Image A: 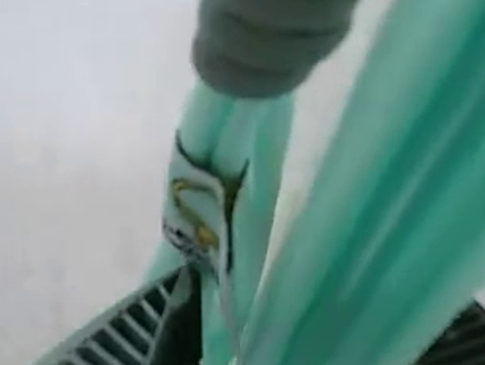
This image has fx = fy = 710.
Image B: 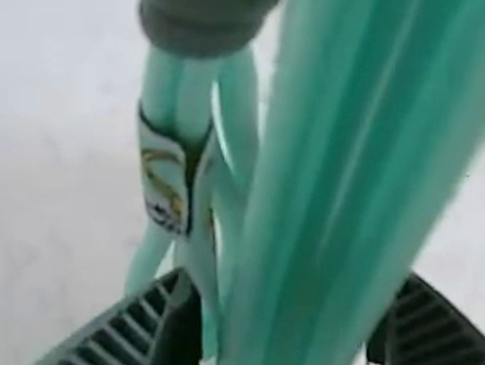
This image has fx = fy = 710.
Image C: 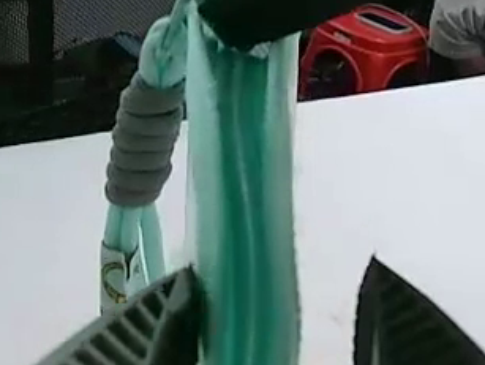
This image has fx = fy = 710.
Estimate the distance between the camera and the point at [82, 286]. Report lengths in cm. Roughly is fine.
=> 40 cm
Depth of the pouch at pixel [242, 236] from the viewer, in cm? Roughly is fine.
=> 13 cm
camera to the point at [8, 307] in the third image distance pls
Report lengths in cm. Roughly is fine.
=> 38 cm
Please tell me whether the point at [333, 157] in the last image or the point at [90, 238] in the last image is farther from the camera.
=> the point at [333, 157] in the last image
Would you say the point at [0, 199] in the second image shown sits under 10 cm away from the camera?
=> no
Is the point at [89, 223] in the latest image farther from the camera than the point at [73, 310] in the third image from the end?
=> yes
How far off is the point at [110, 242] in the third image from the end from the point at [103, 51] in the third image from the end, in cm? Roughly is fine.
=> 9 cm
